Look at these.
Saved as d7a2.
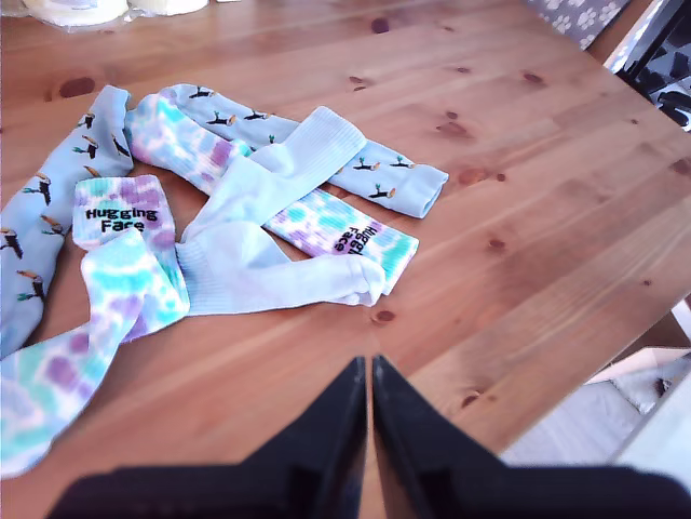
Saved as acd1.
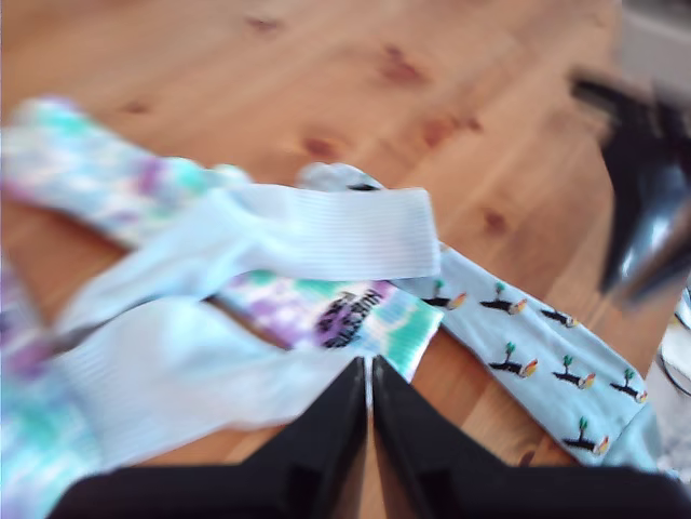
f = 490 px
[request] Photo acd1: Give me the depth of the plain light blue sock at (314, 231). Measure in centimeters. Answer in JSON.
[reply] {"answer_cm": 33.2}
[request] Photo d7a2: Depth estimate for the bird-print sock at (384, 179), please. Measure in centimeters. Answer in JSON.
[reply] {"answer_cm": 51.6}
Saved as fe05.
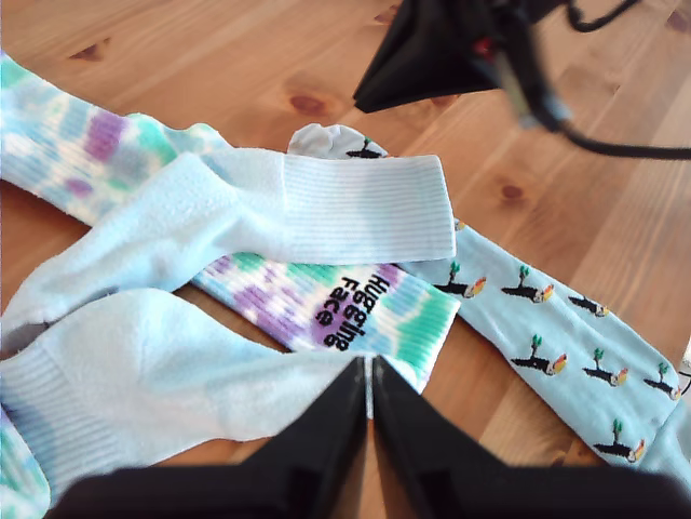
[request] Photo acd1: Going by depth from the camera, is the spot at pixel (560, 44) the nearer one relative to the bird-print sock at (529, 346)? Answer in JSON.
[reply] {"answer": false}
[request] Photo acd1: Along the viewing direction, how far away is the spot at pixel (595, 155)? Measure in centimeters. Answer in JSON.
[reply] {"answer_cm": 45.3}
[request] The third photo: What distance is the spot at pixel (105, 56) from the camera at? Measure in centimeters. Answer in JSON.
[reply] {"answer_cm": 30.5}
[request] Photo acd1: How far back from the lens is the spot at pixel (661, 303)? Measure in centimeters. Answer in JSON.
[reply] {"answer_cm": 38.0}
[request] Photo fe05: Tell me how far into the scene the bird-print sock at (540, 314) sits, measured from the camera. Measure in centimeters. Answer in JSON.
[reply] {"answer_cm": 28.7}
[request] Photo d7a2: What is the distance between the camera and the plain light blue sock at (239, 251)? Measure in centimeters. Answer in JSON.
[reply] {"answer_cm": 39.0}
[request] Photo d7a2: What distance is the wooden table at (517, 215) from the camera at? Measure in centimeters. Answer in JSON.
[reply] {"answer_cm": 53.7}
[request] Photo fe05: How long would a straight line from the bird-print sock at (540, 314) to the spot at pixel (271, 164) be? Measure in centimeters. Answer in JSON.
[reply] {"answer_cm": 17.7}
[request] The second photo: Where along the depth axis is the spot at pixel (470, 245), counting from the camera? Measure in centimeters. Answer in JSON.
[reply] {"answer_cm": 37.0}
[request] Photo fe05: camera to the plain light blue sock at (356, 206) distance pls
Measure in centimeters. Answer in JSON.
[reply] {"answer_cm": 28.3}
